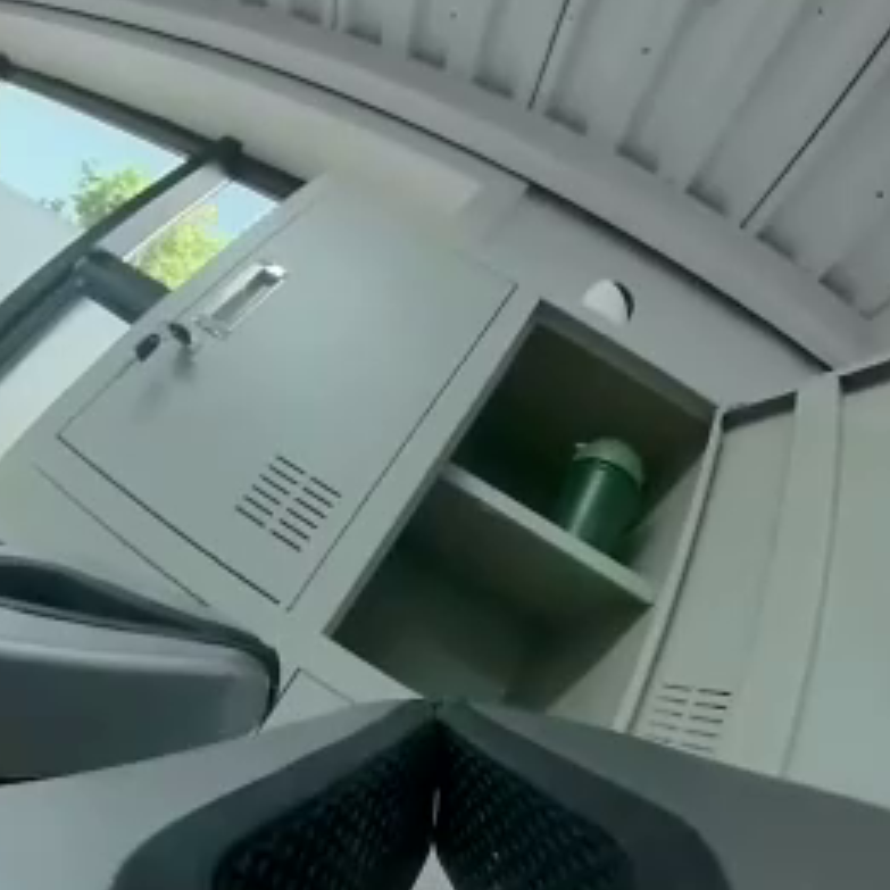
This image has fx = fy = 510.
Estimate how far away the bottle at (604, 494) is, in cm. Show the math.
Actual size ≈ 9.4 cm
Edges: (563, 484), (643, 504)
Size in the image = √((643 - 563)² + (504 - 484)²) = 82 px
Distance = focal length × actual size / size in the image = 510 × 9.4 / 82 = 58.5 cm
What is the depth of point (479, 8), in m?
1.18
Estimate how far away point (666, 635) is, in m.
0.41
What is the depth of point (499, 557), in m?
0.58
